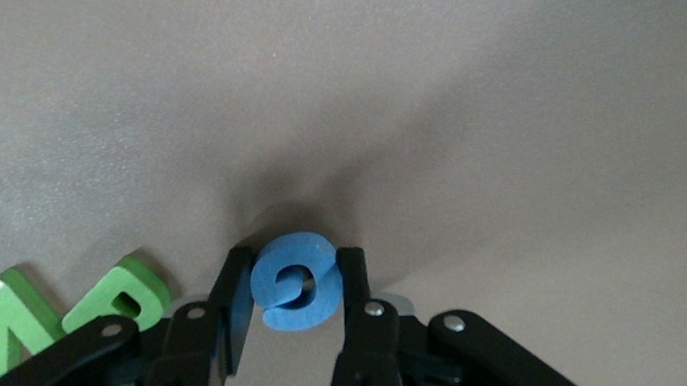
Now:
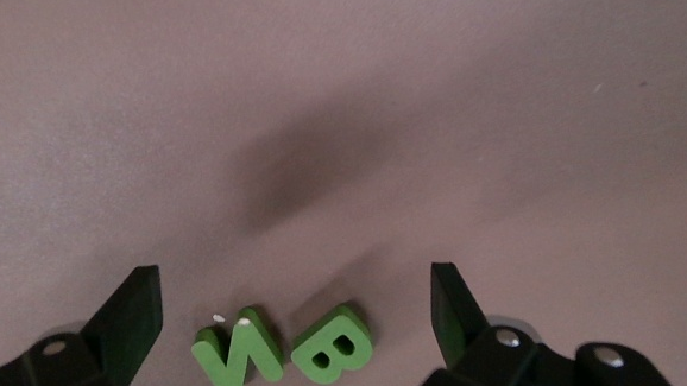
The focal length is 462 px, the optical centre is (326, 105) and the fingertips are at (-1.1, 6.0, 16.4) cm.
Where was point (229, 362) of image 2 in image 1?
out of view
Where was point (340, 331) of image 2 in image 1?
[119, 288]
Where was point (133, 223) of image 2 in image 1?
out of view
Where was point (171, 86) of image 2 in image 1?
out of view
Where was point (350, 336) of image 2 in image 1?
[132, 293]
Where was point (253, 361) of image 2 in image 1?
[16, 334]
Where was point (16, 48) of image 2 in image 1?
out of view
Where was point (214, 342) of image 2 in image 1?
out of view
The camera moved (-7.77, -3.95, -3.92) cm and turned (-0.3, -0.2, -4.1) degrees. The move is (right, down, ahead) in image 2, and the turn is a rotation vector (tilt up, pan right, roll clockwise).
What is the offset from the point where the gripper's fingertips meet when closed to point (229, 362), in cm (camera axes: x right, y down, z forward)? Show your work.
Match in image 1: out of view, so can't triangulate
Estimated depth ≈ 19.3 cm
Right of the camera ≈ -4.1 cm
Down from the camera ≈ 10.9 cm
Offset = (right, down, depth) - fingertips = (-4.1, 10.9, 19.3) - (-1.1, 6.0, 16.4) = (-3.0, 4.9, 2.9) cm
Would the fingertips close on that exact spot? no
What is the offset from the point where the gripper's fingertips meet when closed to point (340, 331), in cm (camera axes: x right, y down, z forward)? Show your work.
Match in image 1: (119, 288)
Lens distortion: small
With the camera's turn undone = (119, 288) rotated by (0.3, 0.2, 4.1) degrees = (109, 270)
Disparity in x = 109 - 340 = -231 px
Pixels from centre = 109 - 326 = -217 px
Depth = (focal length * move right - pixels from centre * move ahead) / disparity = (462 * (-7.77) - (-217) * (-3.92)) / (-231) = (-3589.74 - 850.64) / (-231) = -4440.38 / (-231) = 19.2 cm
Right of the camera = (x - centre x) * depth / focal length = (340 - 326) * 19.2 / 462 = 0.6 cm
Down from the camera = (y - centre y) * depth / focal length = (331 - 105) * 19.2 / 462 = 9.4 cm
Offset = (right, down, depth) - fingertips = (0.6, 9.4, 19.2) - (-1.1, 6.0, 16.4) = (1.7, 3.4, 2.8) cm
Would the fingertips close on that exact spot? no
